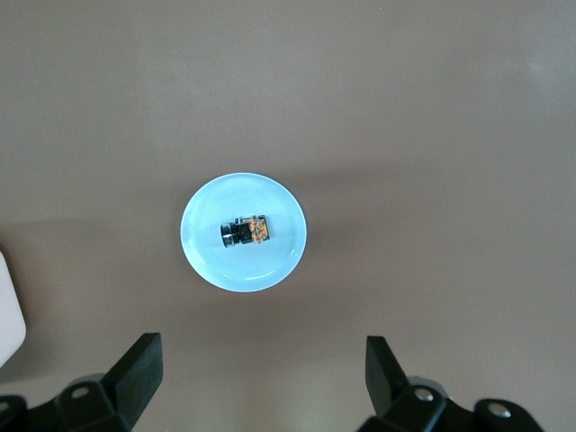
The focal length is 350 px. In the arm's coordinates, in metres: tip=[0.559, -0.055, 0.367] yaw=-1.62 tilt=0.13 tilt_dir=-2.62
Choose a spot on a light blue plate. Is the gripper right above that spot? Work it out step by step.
Light blue plate: pixel (248, 267)
Where the gripper would land: (263, 203)
Error right in the picture ≈ -0.026 m
Error up in the picture ≈ -0.101 m
Picture right, in the arm's axes = (cos(yaw), sin(yaw)) = (cos(-1.62), sin(-1.62)) = (-0.049, -0.999)
Picture up, in the arm's axes = (-sin(yaw), cos(yaw)) = (0.999, -0.049)
Move = error right · picture right + error up · picture up = -0.026 · (-0.049, -0.999) + (-0.101) · (0.999, -0.049) = (-0.100, 0.031) m
Goal = tip + move = (0.559, -0.055) + (-0.100, 0.031) = (0.459, -0.024) m
Distance to move = √((-0.100)² + 0.031²) = 0.105 m
Lined up (within 0.02 m)? 0.105 ≥ 0.02, so no
